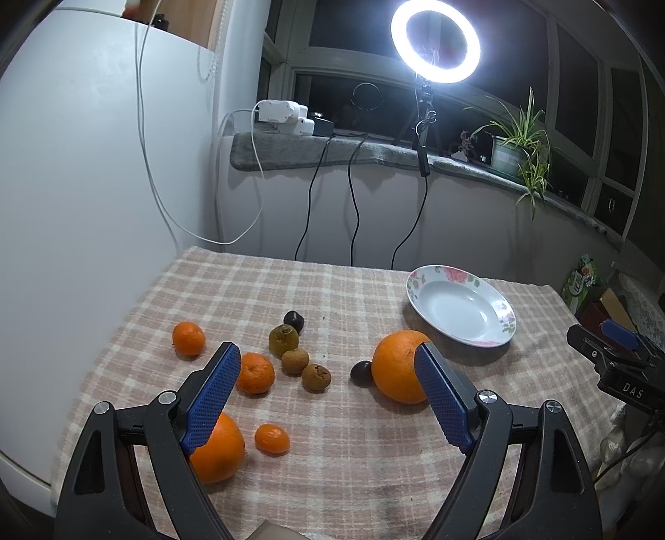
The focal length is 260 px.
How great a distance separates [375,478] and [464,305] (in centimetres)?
28.4

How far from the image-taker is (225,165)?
0.495 m

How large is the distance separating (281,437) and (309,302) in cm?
19.2

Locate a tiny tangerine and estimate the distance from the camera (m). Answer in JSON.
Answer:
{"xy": [272, 438], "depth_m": 0.165}

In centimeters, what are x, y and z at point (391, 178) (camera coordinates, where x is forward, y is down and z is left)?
(51.6, -21.3, -13.9)

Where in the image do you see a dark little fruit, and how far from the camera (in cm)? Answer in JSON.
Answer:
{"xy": [360, 372], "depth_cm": 23.8}

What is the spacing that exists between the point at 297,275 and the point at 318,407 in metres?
0.215

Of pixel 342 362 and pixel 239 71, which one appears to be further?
pixel 239 71

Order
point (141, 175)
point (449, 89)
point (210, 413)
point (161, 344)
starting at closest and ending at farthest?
1. point (210, 413)
2. point (161, 344)
3. point (141, 175)
4. point (449, 89)

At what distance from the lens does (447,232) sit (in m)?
0.581

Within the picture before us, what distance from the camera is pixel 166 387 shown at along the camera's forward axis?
0.196 meters

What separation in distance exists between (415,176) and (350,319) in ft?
1.218

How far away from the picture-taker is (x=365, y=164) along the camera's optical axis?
49.9cm

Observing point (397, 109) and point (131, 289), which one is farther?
point (397, 109)

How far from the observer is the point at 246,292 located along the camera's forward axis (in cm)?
33.9

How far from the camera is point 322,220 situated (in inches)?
22.61

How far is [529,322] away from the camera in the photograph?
34.1cm

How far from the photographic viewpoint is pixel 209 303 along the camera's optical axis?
312 millimetres

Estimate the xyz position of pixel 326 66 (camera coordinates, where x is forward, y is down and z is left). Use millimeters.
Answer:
(900, -988, 6)
